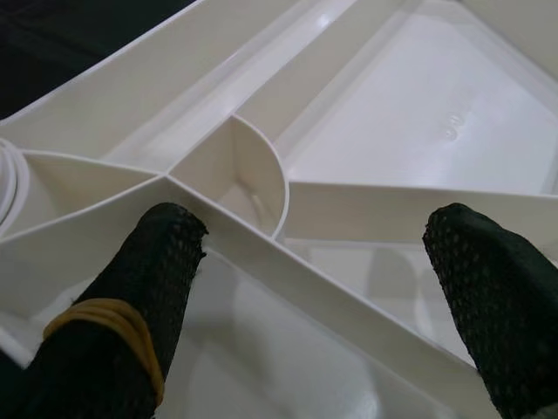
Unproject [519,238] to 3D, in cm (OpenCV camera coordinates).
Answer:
(4.9, 0.7, 7.2)

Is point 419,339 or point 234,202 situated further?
point 234,202

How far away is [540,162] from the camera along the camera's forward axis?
0.168 meters

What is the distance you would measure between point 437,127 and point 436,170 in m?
0.028

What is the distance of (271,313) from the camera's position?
0.361ft

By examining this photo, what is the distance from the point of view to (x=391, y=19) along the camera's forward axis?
0.215m

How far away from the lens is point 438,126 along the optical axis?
0.564ft

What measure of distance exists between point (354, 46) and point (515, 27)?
10.5 centimetres

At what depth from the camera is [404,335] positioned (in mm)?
93

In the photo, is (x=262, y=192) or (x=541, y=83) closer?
(x=262, y=192)

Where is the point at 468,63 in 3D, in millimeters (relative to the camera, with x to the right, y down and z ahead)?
(109, -81, 201)

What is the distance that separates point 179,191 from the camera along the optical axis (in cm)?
9.0

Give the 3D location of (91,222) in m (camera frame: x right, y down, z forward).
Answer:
(-0.047, 0.004, 0.088)

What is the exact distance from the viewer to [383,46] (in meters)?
0.200

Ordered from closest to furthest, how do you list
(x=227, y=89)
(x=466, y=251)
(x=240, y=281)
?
(x=466, y=251) < (x=240, y=281) < (x=227, y=89)

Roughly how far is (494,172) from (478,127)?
0.028 m

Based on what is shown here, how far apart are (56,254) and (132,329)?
1.80 inches

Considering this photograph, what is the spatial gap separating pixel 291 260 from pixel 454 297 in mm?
39

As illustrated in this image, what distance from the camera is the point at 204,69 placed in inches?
6.60

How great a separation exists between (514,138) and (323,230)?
121 millimetres

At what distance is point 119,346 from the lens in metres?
0.056

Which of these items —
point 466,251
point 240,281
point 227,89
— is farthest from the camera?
point 227,89
